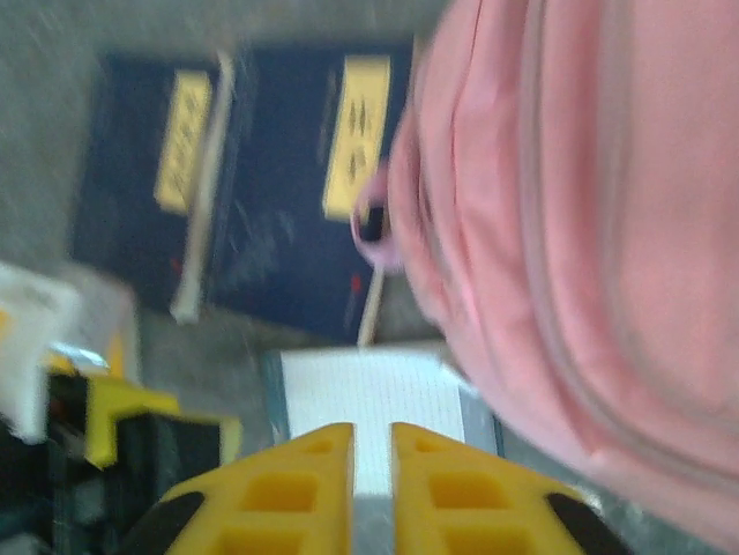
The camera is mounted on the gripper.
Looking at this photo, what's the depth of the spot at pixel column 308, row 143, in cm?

Looks like 28.8 centimeters.

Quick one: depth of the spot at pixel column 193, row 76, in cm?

About 32.2 centimeters.

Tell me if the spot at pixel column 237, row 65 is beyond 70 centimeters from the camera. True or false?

False.

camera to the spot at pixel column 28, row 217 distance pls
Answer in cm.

Roughly 38.6 centimeters.

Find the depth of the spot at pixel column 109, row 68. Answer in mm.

Looks like 353 millimeters.

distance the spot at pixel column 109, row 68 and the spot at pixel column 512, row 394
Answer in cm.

Estimated: 37.8 centimeters.

